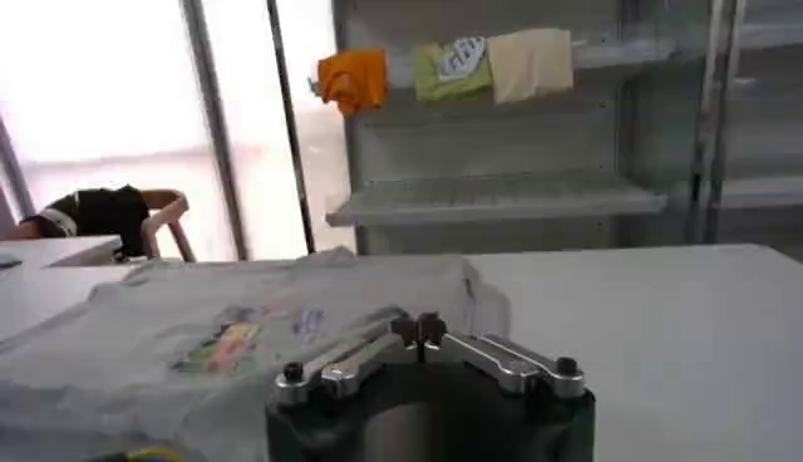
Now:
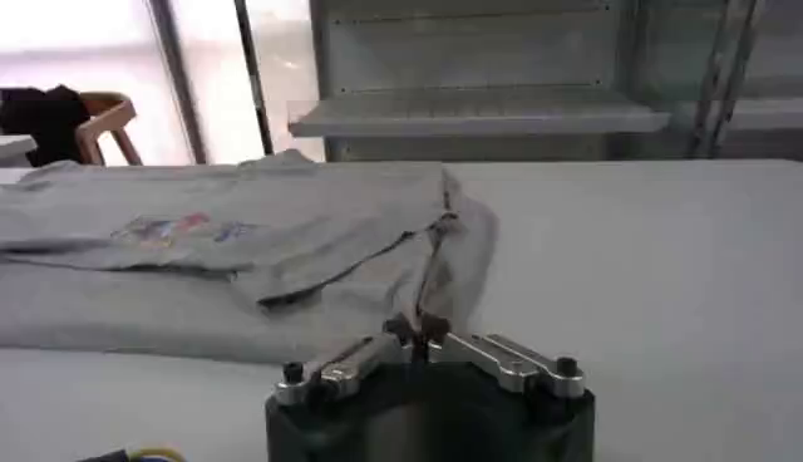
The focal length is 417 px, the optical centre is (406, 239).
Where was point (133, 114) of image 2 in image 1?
[186, 208]
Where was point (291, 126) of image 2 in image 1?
[328, 216]
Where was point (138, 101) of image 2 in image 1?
[191, 195]
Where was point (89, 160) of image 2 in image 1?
[150, 251]
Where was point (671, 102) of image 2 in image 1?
[667, 184]
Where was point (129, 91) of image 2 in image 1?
[184, 187]
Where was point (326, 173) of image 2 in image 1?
[370, 265]
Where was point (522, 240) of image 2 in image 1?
[531, 319]
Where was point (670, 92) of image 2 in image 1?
[666, 176]
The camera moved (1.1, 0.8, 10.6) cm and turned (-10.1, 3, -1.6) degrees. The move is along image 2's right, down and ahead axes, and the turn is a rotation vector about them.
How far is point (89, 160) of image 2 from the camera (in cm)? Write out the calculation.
In image 1: (150, 251)
Lens distortion: small
Corrected for the turn = (150, 251) rotated by (10.1, -3, 1.6) degrees = (116, 168)
Parallax in x = 116 - 89 = 27 px
Pixels from centre = 116 - 406 = -290 px
Depth = (focal length * move right - pixels from centre * move ahead) / parallax = (417 * 1.1 - (-290) * 10.6) / 27 = (458.7 - (-3074)) / 27 = 3532.7 / 27 = 130.8 cm
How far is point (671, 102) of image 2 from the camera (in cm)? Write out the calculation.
In image 1: (667, 184)
Lens distortion: small
Corrected for the turn = (667, 184) rotated by (10.1, -3, 1.6) degrees = (649, 117)
Parallax in x = 649 - 671 = -22 px
Pixels from centre = 649 - 406 = 243 px
Depth = (focal length * move right - pixels from centre * move ahead) / parallax = (417 * 1.1 - 243 * 10.6) / (-22) = (458.7 - 2575.8) / (-22) = -2117.1 / (-22) = 96.2 cm
